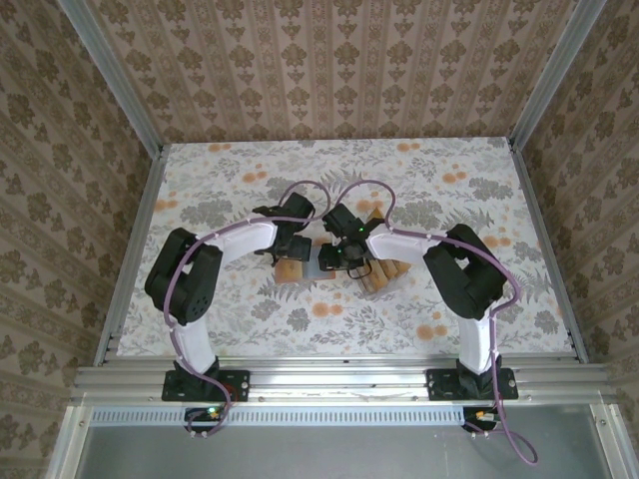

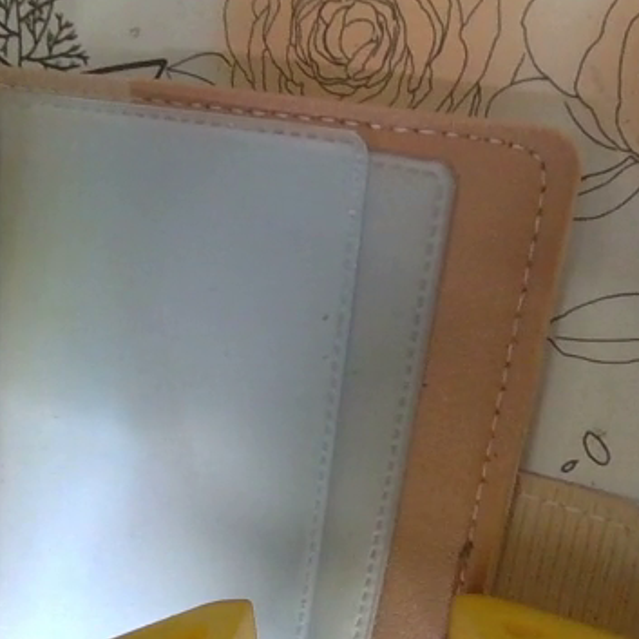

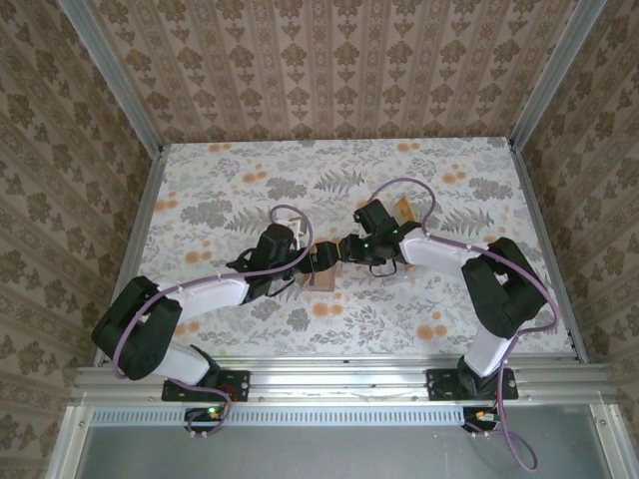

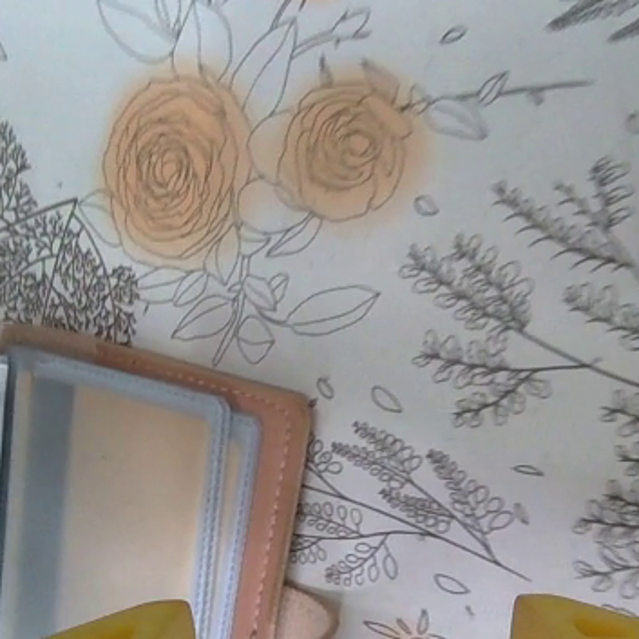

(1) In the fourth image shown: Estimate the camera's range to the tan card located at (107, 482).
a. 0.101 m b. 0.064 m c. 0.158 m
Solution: c.
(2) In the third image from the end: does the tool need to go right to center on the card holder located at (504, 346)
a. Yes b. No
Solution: a.
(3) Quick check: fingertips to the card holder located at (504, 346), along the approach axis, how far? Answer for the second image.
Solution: 0.010 m
